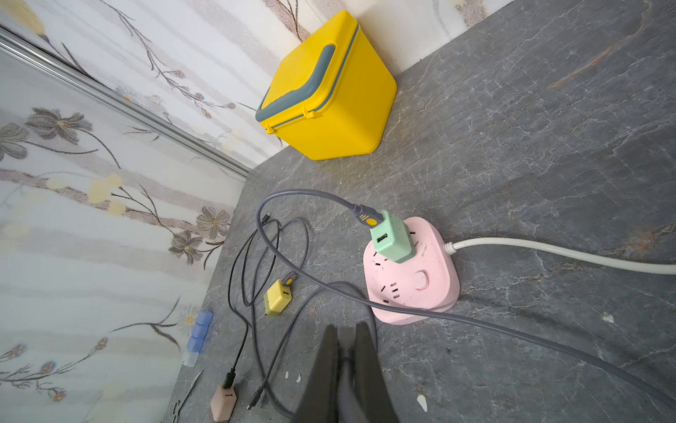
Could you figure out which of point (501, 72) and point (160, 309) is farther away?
Point (160, 309), I'd say.
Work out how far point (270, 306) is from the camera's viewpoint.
Roughly 41.0 cm from the viewpoint.
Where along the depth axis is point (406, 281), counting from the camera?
Roughly 25.2 cm from the viewpoint.
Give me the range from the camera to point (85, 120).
The depth is 62.5 cm.
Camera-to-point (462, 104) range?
32.9 cm.
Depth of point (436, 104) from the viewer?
36.3 cm, roughly.
